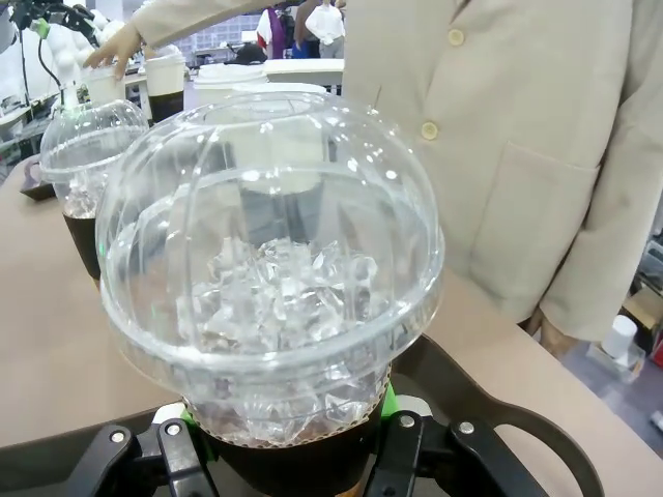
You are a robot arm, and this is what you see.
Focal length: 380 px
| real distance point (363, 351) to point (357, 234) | 28mm |
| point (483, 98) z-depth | 325mm |
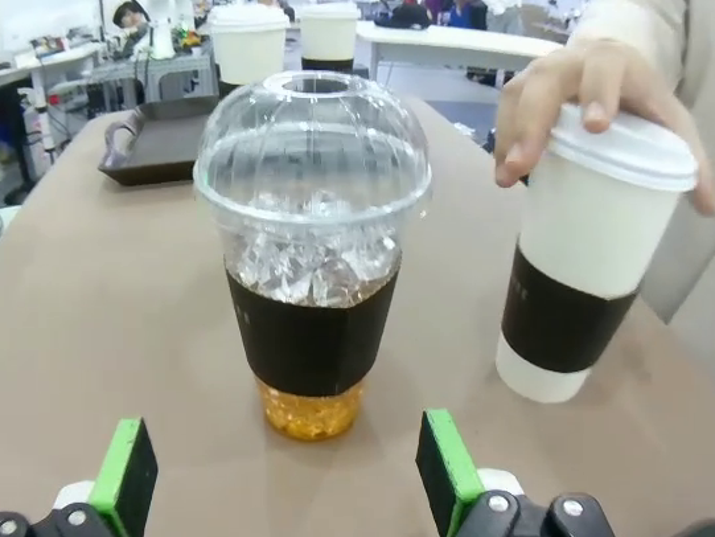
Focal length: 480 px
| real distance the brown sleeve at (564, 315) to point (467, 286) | 139mm |
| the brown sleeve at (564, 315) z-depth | 230mm |
